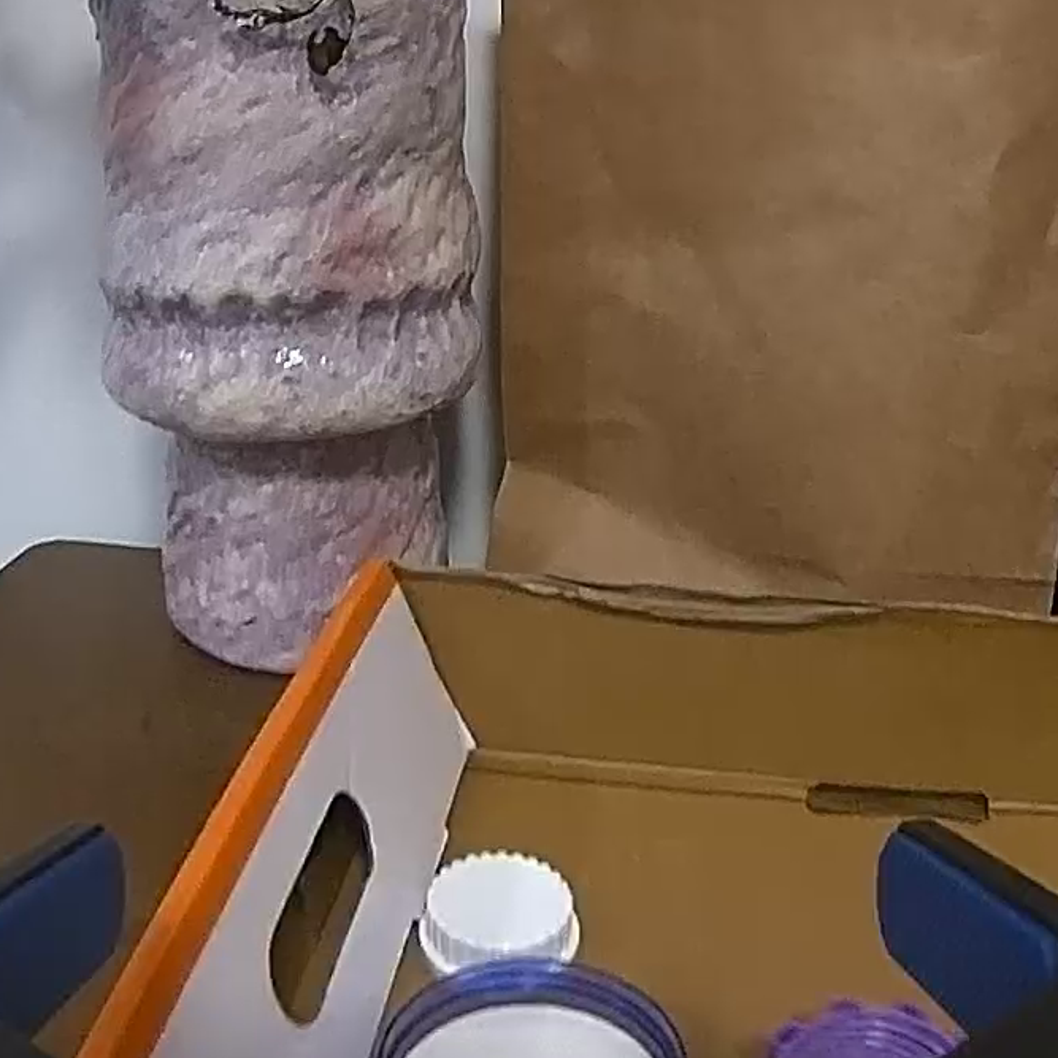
[request] need width of the white cap
Measure in inches.
[reply] 1.5 inches
[request] which one closer to camera, the blue-rimmed lid or the box at <717, 766>?
[reply] the blue-rimmed lid
